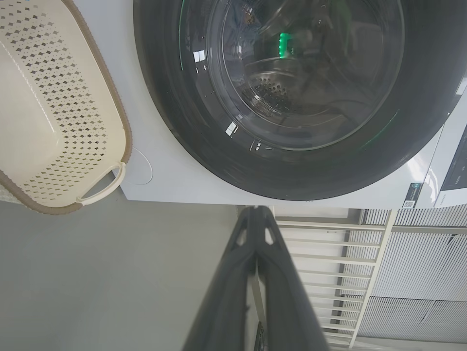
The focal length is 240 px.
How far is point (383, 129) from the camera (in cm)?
37.6
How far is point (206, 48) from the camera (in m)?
0.37
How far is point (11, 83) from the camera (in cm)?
34.8
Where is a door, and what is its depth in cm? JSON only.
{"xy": [418, 107], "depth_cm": 34.0}
